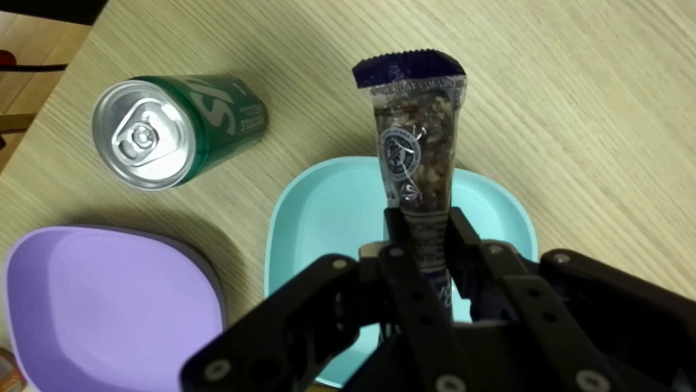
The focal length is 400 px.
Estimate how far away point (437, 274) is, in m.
0.163
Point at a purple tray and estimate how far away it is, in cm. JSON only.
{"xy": [115, 305], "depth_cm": 34.8}
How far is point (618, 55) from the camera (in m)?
0.255
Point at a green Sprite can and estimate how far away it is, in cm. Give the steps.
Position in the image: (172, 121)
Edge pixels: (178, 76), (180, 184)
Apparent span = √((180 - 178)² + (184 - 76)²) = 108 px
True span ≈ 5.6 cm
Distance = focal length × true span / apparent span = 400 × 5.6 / 108 = 20.7 cm
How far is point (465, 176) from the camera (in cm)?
25.8
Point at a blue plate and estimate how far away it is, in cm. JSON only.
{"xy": [327, 221], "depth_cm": 30.4}
